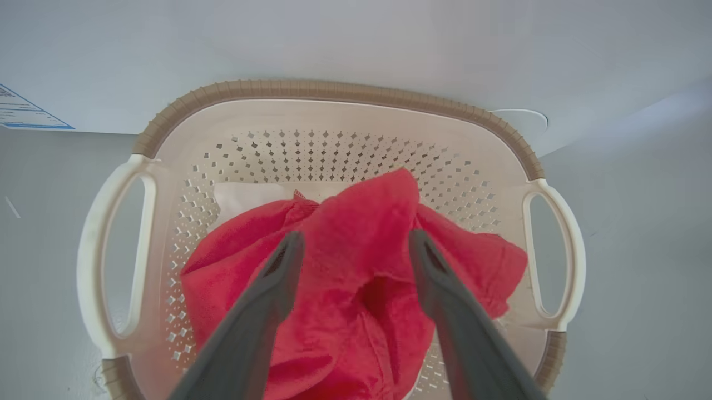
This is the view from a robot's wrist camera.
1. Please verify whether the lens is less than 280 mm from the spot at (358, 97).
Yes
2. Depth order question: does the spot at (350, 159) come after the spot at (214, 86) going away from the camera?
Yes
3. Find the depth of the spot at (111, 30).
About 151 mm
